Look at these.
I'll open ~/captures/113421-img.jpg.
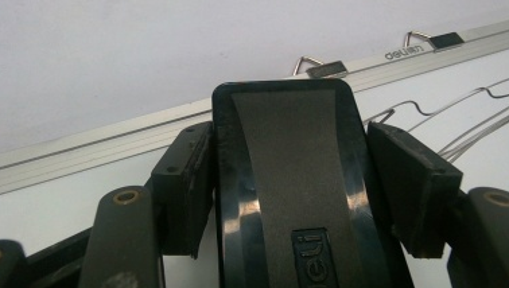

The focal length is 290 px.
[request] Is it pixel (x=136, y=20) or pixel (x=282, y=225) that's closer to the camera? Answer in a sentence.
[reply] That would be pixel (x=282, y=225).
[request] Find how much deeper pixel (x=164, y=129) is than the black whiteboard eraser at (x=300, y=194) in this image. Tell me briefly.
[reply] 1.7 inches farther.
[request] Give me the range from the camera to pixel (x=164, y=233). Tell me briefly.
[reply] Roughly 2.8 inches from the viewpoint.
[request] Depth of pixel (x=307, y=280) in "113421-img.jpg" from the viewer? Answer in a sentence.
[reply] Its depth is about 2.7 inches.
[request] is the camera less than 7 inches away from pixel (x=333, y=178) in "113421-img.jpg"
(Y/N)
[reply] Y
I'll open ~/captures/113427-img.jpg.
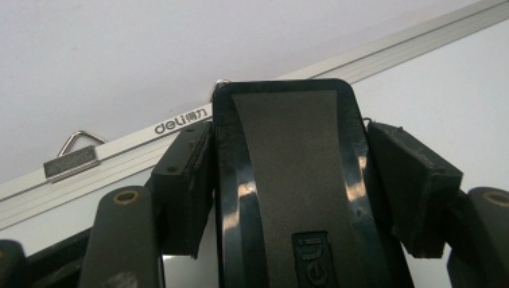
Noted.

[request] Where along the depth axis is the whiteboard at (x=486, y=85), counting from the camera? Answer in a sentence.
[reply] It's roughly 5.7 inches from the lens.
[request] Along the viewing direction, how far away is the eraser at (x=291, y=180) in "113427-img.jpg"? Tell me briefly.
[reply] 3.2 inches from the camera.
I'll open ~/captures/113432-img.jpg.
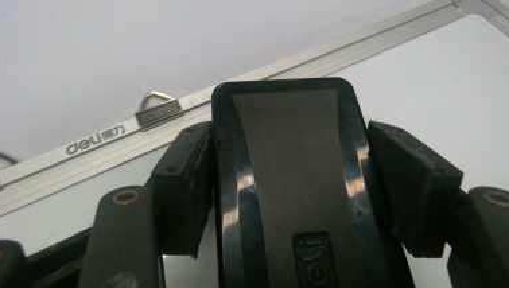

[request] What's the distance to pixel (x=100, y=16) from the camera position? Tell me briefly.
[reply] 6.4 inches, roughly.
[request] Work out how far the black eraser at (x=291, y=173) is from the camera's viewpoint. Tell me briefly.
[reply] About 3.2 inches.
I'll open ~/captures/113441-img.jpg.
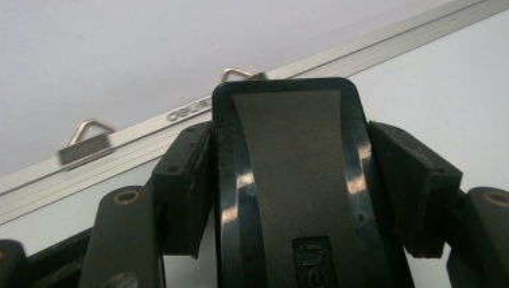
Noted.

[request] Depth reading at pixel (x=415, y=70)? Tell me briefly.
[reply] Maybe 5.7 inches.
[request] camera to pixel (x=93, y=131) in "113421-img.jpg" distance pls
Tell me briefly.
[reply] Close to 4.8 inches.
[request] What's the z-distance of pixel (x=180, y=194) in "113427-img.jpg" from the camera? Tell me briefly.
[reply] 2.7 inches, roughly.
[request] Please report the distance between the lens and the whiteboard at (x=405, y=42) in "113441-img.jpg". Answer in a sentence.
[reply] Its depth is about 5.9 inches.
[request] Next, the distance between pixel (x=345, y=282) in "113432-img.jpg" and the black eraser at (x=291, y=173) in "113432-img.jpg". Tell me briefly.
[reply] Roughly 1.2 inches.
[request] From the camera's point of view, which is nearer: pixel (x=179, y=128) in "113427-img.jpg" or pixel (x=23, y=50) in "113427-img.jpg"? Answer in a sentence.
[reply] Pixel (x=179, y=128) in "113427-img.jpg" is the nearer one.
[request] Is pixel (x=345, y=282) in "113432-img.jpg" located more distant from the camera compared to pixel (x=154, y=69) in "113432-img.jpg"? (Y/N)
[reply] N
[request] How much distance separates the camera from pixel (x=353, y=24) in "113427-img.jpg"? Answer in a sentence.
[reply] Its depth is about 6.7 inches.
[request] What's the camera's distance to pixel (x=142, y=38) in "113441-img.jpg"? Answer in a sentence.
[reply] It's 6.1 inches away.
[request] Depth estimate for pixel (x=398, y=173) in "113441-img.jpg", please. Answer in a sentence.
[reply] I'd say 3.1 inches.
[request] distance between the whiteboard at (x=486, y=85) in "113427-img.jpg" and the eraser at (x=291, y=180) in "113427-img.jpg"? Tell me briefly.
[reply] Best guess: 5.2 inches.
